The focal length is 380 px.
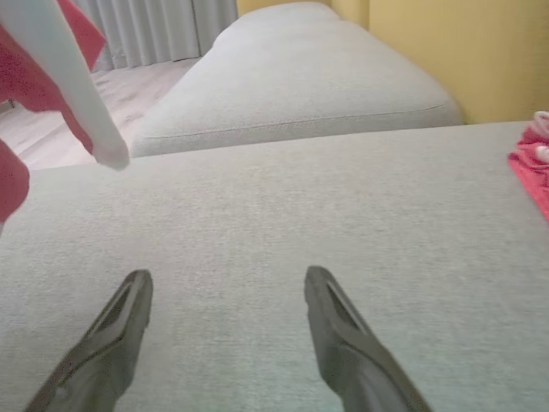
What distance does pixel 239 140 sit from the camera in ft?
2.079

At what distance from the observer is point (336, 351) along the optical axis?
80 mm

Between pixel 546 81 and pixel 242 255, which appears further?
pixel 546 81

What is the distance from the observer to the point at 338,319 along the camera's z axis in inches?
3.35

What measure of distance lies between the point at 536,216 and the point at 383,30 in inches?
45.45

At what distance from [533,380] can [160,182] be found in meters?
0.294

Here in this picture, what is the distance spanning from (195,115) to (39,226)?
0.412 meters

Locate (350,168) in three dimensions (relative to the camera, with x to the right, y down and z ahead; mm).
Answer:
(62, -30, 332)

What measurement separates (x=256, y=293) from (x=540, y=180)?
0.697ft

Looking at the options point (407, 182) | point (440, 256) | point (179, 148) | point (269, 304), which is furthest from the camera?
point (179, 148)

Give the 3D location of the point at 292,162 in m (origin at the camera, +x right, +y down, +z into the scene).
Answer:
(0.016, -0.039, 0.356)

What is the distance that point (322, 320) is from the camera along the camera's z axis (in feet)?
0.287

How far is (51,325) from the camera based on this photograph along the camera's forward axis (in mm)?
194

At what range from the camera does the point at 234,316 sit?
192 mm

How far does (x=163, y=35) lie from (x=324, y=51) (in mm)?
3177

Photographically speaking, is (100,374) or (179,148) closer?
(100,374)

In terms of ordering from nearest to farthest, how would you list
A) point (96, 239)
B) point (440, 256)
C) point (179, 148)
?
1. point (440, 256)
2. point (96, 239)
3. point (179, 148)

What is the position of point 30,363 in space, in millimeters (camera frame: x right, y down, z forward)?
(-126, 81, 173)

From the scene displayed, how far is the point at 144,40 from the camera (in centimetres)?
362.3

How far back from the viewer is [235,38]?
1.376m

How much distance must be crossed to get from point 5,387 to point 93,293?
67mm

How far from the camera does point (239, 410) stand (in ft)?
0.496

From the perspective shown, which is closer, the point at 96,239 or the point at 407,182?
the point at 96,239
